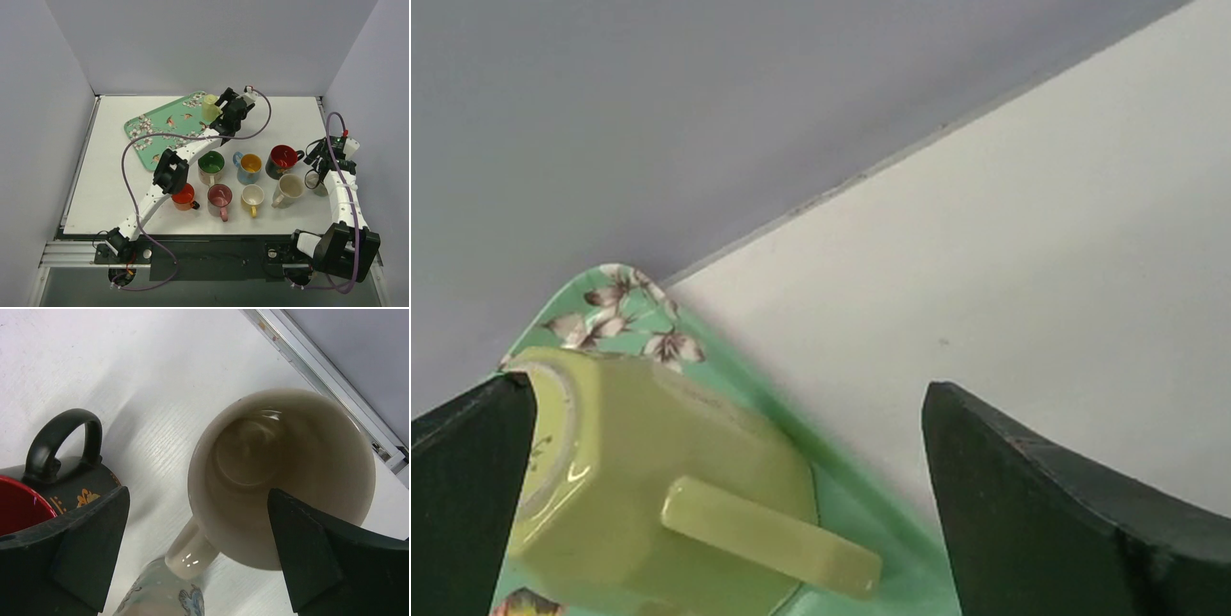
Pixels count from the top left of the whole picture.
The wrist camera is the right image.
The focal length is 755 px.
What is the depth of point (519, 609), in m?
0.329
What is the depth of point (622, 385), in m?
0.213
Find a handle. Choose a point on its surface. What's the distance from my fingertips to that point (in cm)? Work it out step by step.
Where the fingertips would meet: at (723, 395), depth ≈ 14.9 cm
Handle: at (775, 534), depth ≈ 20.9 cm
Ahead = object depth − fingertip depth = 20.9 − 14.9 = 6.0 cm
Right of the fingertips ≈ 1.2 cm
Down from the fingertips ≈ 4.6 cm
Straight-line distance = √(ahead² + right² + down²) = √(6.0² + 1.2² + 4.6²) = 7.7 cm
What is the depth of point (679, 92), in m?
0.304
